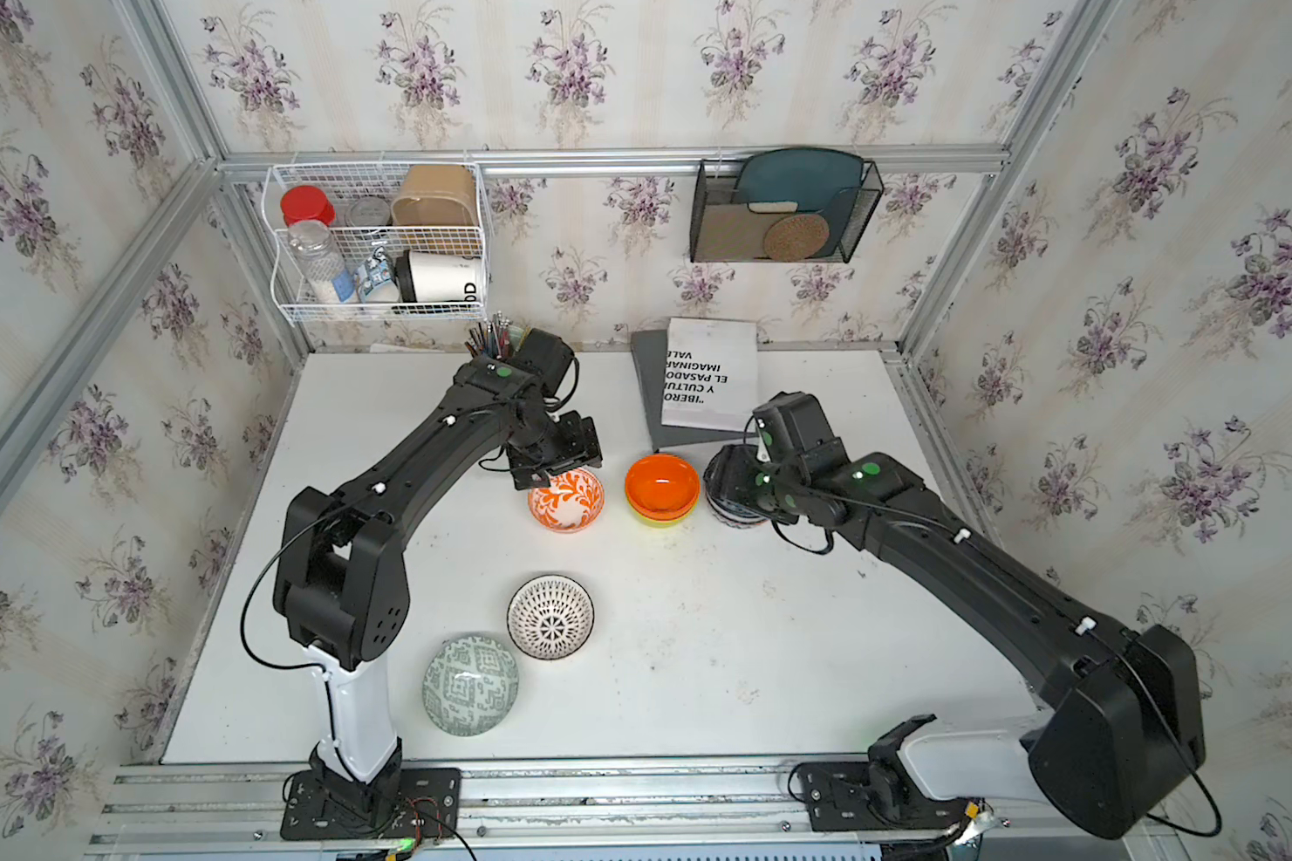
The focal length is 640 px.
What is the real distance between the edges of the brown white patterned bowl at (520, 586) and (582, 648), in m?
0.116
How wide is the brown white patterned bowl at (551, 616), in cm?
11.4
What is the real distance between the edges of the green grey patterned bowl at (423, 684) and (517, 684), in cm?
11.8
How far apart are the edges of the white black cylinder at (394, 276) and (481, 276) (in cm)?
12.3
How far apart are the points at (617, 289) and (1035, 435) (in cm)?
70.7
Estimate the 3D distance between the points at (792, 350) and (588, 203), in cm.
49.9
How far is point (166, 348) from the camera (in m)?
0.890
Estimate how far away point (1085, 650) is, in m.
0.427
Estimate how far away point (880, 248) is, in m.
1.114
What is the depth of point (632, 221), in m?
1.085
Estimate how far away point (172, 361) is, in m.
0.901
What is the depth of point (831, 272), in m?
1.163
